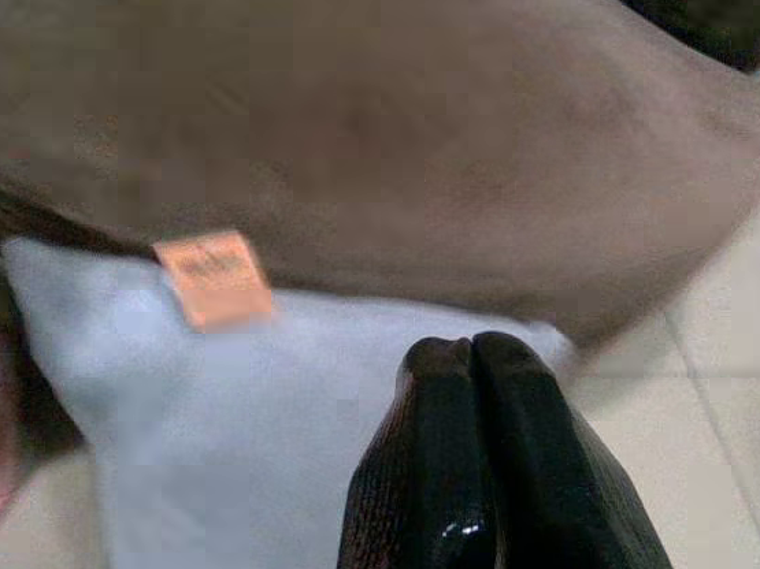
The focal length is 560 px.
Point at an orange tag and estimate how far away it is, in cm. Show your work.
Location: (219, 281)
Edge pixels: (179, 295), (256, 260)
Span in the image = √((256 - 179)² + (295 - 260)²) = 85 px
Actual span ≈ 4.0 cm
Depth = focal length × actual span / span in the image = 560 × 4.0 / 85 = 26.4 cm
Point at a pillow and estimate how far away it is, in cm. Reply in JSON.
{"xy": [228, 435], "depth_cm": 27.1}
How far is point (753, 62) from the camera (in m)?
0.53
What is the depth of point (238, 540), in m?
0.30
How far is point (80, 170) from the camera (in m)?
0.32
